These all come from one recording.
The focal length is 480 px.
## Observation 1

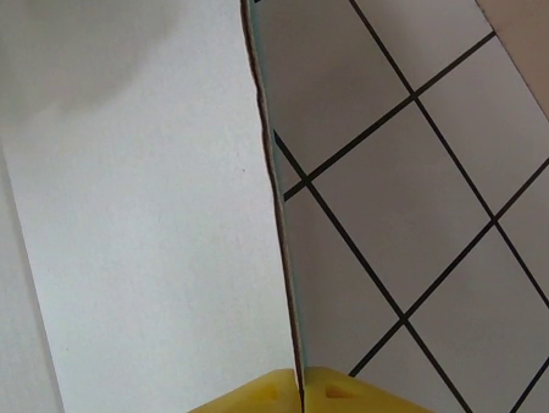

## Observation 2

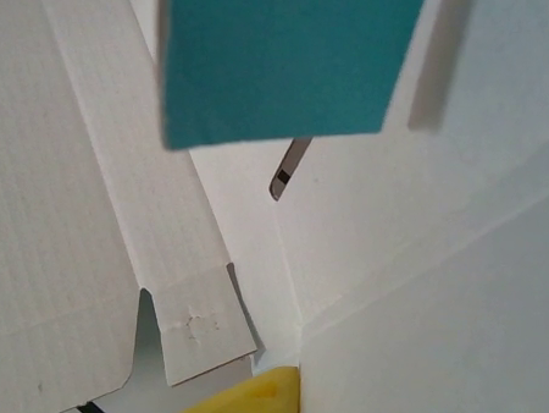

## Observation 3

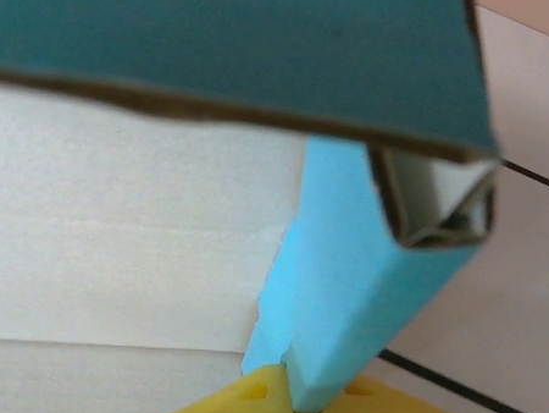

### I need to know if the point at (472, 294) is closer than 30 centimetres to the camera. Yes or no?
Yes.

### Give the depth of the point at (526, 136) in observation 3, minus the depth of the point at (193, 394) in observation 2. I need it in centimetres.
6.0

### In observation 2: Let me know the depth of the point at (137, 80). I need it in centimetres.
17.3

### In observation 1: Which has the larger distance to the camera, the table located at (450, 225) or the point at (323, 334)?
table located at (450, 225)

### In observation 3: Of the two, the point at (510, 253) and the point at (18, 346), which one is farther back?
point at (510, 253)

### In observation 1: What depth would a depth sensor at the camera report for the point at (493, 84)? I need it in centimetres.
33.9

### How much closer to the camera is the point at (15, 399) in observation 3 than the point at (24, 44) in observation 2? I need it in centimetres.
3.9

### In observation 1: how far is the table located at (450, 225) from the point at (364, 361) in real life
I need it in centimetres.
10.5

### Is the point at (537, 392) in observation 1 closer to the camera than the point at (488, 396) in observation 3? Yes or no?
No.

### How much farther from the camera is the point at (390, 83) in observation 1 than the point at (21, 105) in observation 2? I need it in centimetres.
13.9

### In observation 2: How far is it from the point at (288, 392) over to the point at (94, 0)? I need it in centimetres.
16.2

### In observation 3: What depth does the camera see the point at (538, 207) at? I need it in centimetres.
19.3

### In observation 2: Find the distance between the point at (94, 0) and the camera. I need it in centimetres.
18.0

